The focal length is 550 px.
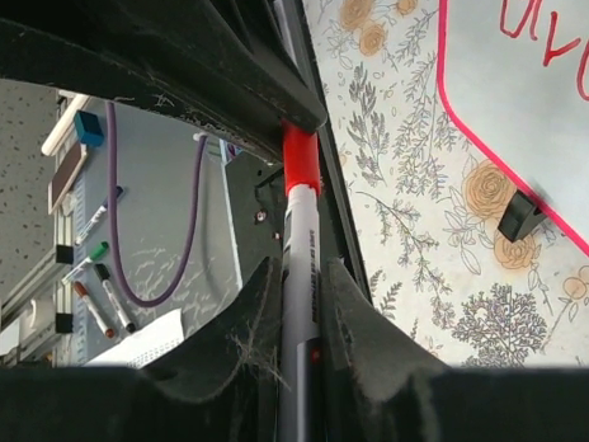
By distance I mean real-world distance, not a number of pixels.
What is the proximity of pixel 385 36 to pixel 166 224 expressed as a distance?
33.8 centimetres

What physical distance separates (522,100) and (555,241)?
0.298ft

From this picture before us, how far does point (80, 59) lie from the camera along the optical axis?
0.144 m

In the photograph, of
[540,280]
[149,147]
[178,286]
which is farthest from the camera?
[149,147]

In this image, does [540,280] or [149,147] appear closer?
[540,280]

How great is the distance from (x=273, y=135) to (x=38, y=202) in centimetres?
233.4

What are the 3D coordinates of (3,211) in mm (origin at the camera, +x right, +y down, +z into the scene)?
(-1152, -39, 2182)

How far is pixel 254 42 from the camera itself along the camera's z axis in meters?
0.171

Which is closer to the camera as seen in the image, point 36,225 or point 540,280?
point 540,280

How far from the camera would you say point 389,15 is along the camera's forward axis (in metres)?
0.439

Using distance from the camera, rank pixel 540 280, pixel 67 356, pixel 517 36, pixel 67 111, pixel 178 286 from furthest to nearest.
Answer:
pixel 67 111 > pixel 67 356 > pixel 178 286 > pixel 540 280 > pixel 517 36

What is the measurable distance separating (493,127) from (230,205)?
0.302 metres

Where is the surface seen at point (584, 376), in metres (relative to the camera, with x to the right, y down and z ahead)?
(0.018, 0.010, 0.034)

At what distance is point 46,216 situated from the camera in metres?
2.260

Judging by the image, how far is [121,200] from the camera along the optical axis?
0.743m

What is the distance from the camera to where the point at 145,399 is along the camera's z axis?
0.038 metres

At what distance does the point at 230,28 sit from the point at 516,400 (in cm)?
15.2

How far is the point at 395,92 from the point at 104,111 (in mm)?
559

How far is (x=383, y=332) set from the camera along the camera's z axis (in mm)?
93

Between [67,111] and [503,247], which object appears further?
[67,111]

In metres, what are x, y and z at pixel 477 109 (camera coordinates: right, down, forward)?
(0.107, -0.065, 0.317)

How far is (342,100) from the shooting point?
463 millimetres

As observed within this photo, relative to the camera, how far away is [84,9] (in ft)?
0.476
